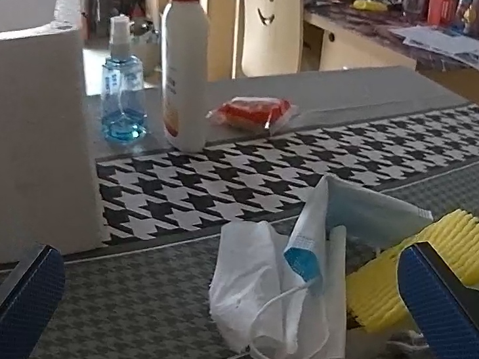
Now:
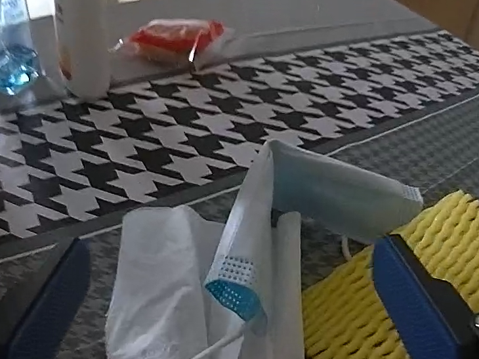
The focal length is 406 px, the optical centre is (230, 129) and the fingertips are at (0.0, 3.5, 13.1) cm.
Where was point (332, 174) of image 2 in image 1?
[369, 200]
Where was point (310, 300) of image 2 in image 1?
[351, 281]
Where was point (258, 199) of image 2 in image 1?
[317, 208]
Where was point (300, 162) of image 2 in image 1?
[347, 191]
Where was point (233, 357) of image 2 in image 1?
[300, 300]
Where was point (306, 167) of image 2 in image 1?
[351, 195]
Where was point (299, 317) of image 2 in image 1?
[343, 289]
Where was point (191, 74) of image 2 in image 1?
[266, 139]
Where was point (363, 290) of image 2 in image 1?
[387, 268]
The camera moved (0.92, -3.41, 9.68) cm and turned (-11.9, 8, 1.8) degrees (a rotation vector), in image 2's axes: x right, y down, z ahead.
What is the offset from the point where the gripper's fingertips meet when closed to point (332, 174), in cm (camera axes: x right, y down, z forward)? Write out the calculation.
In image 1: (369, 200)
Lens distortion: small
Corrected for the turn = (369, 200) rotated by (11.9, -8, -1.8) degrees = (307, 111)
Disparity in y = 111 − 174 = -63 px
Pixels from centre = 111 − 129 = -18 px
Depth = (focal length × move down − pixels from centre × move ahead) / disparity = (406 × (-3.41) − (-18) × 9.68) / (-63) = (-1384.46 − (-174.24)) / (-63) = -1210.22 / (-63) = 19.2 cm
Right of the camera ≈ 5.0 cm
Down from the camera ≈ 2.2 cm
From the fingertips = (right, down, depth) − fingertips = (5.0, 2.2, 19.2) − (0.0, 3.5, 13.1) = (5.0, -1.3, 6.1) cm
Between the fingers? no
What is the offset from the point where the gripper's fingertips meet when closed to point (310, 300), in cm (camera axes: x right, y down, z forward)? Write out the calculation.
In image 1: (351, 281)
Lens distortion: noticeable, but triangulation still works here
Corrected for the turn = (351, 281) rotated by (11.9, -8, -1.8) degrees = (290, 185)
Disparity in y = 185 − 300 = -115 px
Pixels from centre = 185 − 129 = 56 px
Depth = (focal length × move down − pixels from centre × move ahead) / disparity = (406 × (-3.41) − 56 × 9.68) / (-115) = (-1384.46 − 542.08) / (-115) = -1926.54 / (-115) = 16.8 cm
Right of the camera ≈ 3.6 cm
Down from the camera ≈ 7.6 cm
From the fingertips = (right, down, depth) − fingertips = (3.6, 7.6, 16.8) − (0.0, 3.5, 13.1) = (3.6, 4.1, 3.7) cm
Between the fingers? no
